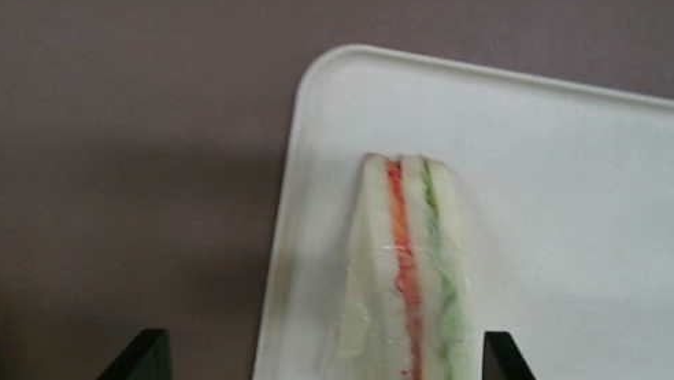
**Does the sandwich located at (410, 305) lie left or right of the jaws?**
Right

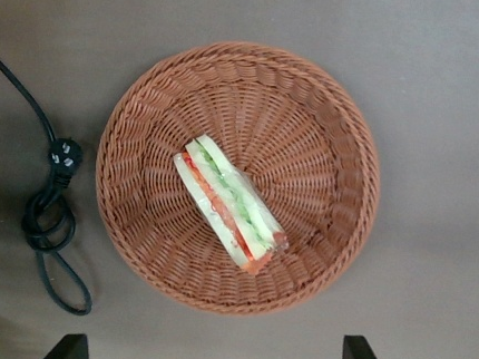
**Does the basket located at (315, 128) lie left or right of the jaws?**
Right

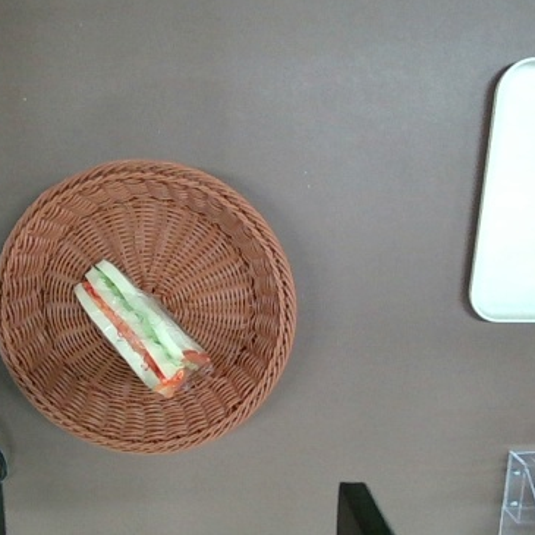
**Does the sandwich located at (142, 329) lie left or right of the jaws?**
Left

